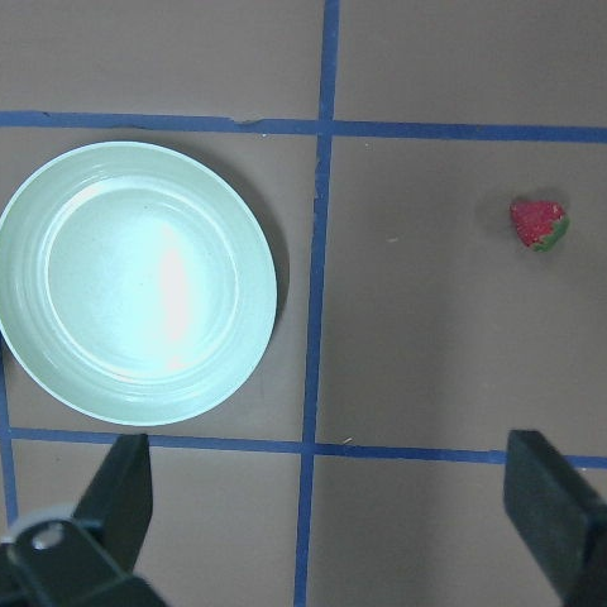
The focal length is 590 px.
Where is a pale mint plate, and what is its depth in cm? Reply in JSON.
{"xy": [132, 271], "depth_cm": 41.4}
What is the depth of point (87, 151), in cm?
37.5
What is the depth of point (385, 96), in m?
0.383
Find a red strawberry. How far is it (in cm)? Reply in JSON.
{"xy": [540, 220], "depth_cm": 37.1}
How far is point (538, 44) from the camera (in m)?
0.370
